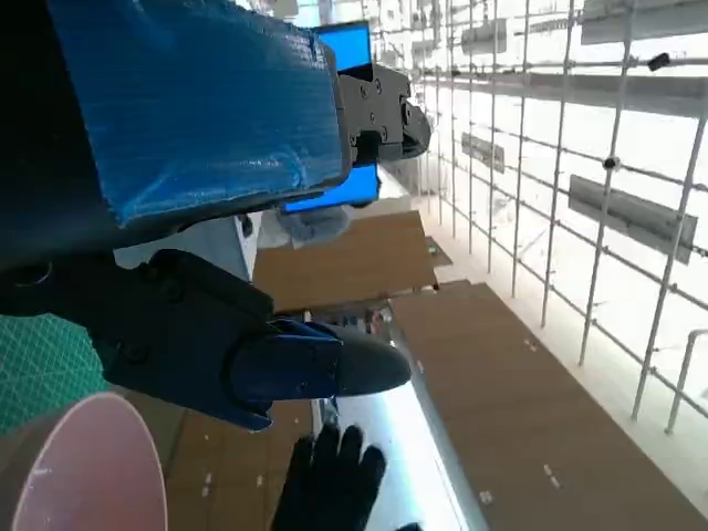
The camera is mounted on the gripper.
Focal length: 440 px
| the surface at (x=43, y=399) or the surface at (x=562, y=434) in front | The surface at (x=43, y=399). |
| the surface at (x=451, y=379) depth value | 9 feet. |
| distance camera to the surface at (x=670, y=407) | 8 feet. |
| viewer distance to the surface at (x=674, y=333) | 9 feet. |
| distant one of the surface at (x=533, y=90), the surface at (x=602, y=398) | The surface at (x=533, y=90). |
